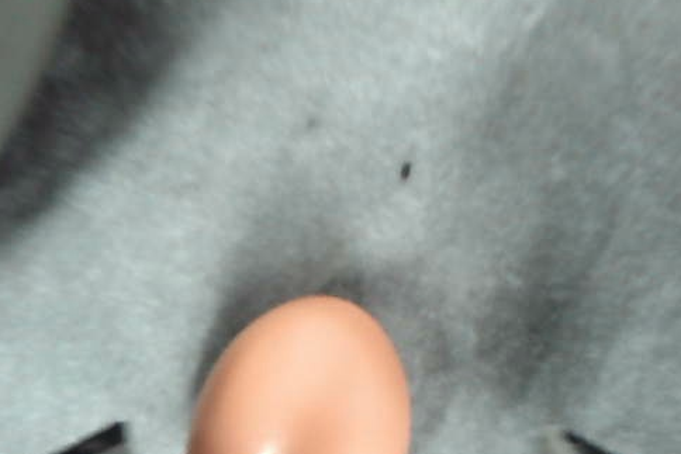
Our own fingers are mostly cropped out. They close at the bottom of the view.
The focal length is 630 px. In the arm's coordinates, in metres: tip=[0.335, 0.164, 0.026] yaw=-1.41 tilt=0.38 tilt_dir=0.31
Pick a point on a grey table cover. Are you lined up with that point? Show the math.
Grey table cover: at (552, 191)
Spot straight below the gripper: (337, 437)
Gap right in the image ~ 0.047 m
Gap up in the image ~ 0.055 m
Image right, in the arm's axes = (cos(yaw), sin(yaw)) = (cos(-1.41), sin(-1.41)) = (0.160, -0.987)
Image up, in the arm's axes = (-sin(yaw), cos(yaw)) = (0.987, 0.160)
Move = gap right * image right + gap up * image up = 0.047 * (0.160, -0.987) + 0.055 * (0.987, 0.160) = (0.062, -0.038) m
New position = tip + move = (0.335, 0.164) + (0.062, -0.038) = (0.397, 0.126) m
Length of the move = sqrt(0.062**2 + (-0.038)**2) = 0.073 m
Lined up (within 0.02 m)? 0.073 >= 0.02, so no
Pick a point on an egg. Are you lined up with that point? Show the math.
Egg: at (300, 442)
Spot straight below the gripper: (337, 437)
Gap right in the image ~ -0.006 m
Gap up in the image ~ 0.003 m
Image right, in the arm's axes = (cos(yaw), sin(yaw)) = (cos(-1.41), sin(-1.41)) = (0.160, -0.987)
Image up, in the arm's axes = (-sin(yaw), cos(yaw)) = (0.987, 0.160)
Move = gap right * image right + gap up * image up = -0.006 * (0.160, -0.987) + 0.003 * (0.987, 0.160) = (0.002, 0.006) m
New position = tip + move = (0.335, 0.164) + (0.002, 0.006) = (0.337, 0.170) m
Length of the move = sqrt(0.002**2 + 0.006**2) = 0.006 m
Lined up (within 0.02 m)? 0.006 < 0.02, so yes
